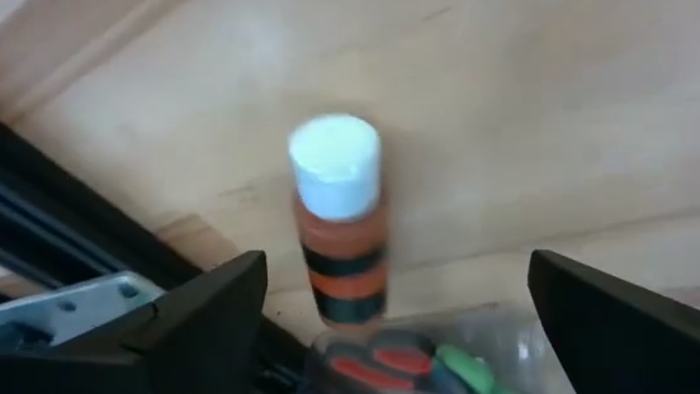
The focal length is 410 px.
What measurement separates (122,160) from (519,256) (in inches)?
6.80

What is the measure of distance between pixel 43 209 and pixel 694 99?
0.24 metres

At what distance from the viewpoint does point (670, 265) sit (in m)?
0.17

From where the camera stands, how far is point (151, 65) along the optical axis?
0.13m

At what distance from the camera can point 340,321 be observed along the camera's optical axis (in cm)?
17.7

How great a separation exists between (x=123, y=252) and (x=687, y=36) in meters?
0.22

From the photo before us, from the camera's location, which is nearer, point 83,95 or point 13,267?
point 83,95

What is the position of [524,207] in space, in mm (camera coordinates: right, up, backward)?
(67, -4, -155)

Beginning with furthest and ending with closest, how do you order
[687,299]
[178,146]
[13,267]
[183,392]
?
[13,267], [687,299], [178,146], [183,392]

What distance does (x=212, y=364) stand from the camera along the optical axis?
0.256 ft

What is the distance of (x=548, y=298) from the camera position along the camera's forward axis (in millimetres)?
96

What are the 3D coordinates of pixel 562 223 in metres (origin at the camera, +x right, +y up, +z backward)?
(0.084, -0.011, -0.159)

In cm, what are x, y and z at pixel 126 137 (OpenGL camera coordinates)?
(-8.6, 2.3, -16.0)

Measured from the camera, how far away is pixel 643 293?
78 millimetres

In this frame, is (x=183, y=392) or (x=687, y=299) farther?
(x=687, y=299)

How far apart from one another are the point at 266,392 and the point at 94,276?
0.14 meters

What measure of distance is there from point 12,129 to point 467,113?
17.6 centimetres

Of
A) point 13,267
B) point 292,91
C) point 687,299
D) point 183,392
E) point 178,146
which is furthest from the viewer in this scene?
point 13,267

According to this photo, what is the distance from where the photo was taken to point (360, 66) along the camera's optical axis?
0.12 meters

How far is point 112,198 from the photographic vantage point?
0.624 feet

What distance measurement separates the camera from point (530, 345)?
235mm

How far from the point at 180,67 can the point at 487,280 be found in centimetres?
15.8
